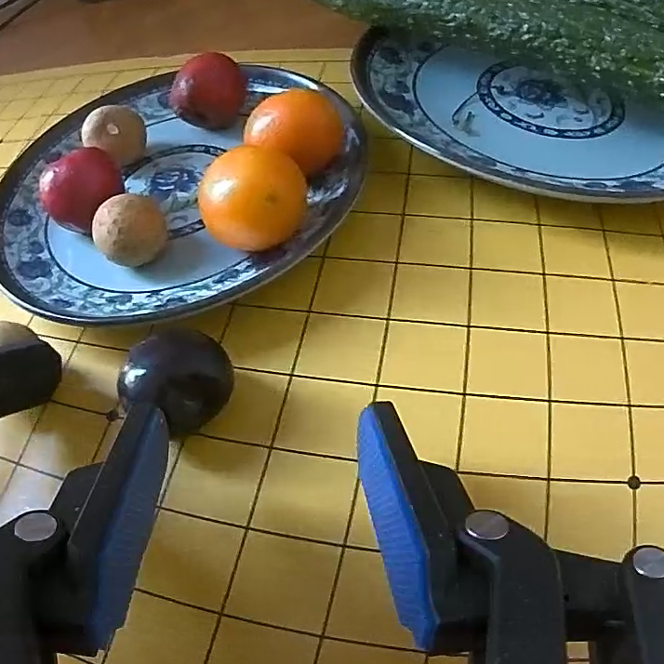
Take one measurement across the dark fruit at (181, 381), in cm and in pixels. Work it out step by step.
Actual size ≈ 2.7 cm
Edges: (129, 352), (224, 406)
Size in the image = √((224 - 129)² + (406 - 352)²) = 109 px
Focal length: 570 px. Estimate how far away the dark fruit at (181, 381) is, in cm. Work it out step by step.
Depth = focal length · actual size / size in the image = 570 · 2.7 / 109 = 14.1 cm
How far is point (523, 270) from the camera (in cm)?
16.4
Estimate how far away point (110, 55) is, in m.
0.337
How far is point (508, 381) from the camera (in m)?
0.141
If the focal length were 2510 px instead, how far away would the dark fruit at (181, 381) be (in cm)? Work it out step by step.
Depth = focal length · actual size / size in the image = 2510 · 2.7 / 109 = 62.2 cm
